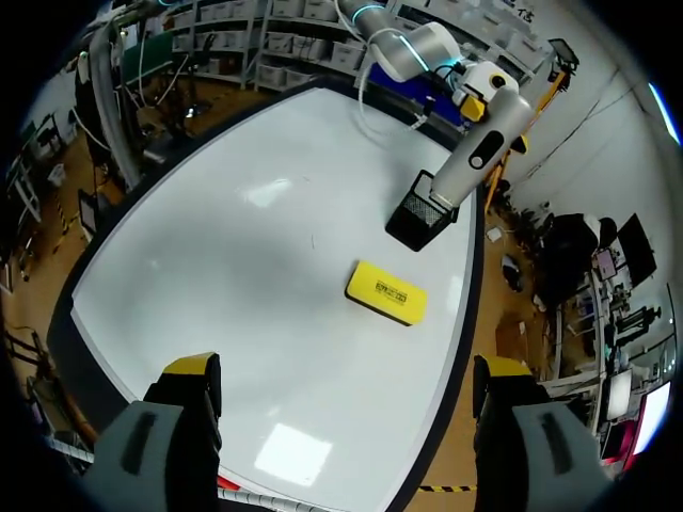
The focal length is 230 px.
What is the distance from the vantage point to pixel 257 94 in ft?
6.040

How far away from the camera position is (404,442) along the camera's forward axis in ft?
0.728

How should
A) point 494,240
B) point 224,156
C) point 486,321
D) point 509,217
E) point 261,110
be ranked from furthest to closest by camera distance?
point 509,217, point 494,240, point 486,321, point 261,110, point 224,156

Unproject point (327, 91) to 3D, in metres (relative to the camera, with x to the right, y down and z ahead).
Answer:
(-0.065, -0.552, 0.579)

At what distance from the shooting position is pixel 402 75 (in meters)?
0.329

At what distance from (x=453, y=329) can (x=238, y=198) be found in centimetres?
39.8

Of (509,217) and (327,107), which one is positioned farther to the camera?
(509,217)

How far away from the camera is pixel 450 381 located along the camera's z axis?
0.279 metres

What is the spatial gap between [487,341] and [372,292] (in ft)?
4.801

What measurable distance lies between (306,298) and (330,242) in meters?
0.092

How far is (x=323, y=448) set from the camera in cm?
19.8

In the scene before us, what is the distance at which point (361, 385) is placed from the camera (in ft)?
0.813

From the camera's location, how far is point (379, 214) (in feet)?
1.245

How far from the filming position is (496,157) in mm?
195

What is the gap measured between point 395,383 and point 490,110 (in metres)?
0.349

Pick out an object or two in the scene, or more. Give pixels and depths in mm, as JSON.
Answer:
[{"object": "eraser", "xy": [386, 293], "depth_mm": 288}]

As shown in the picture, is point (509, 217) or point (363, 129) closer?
point (363, 129)

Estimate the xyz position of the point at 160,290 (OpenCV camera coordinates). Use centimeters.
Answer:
(-24.8, 4.0, 22.2)
